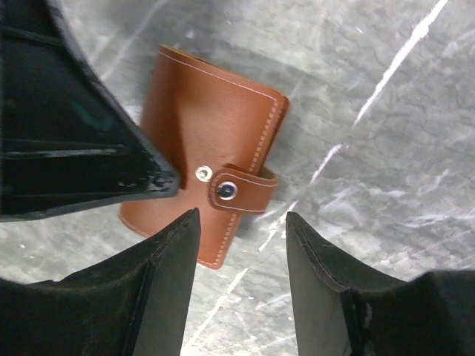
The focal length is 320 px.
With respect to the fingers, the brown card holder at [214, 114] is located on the left.
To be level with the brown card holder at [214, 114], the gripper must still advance 1.6 in.
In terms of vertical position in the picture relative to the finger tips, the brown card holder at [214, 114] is further up.
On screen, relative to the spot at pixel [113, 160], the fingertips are lower.
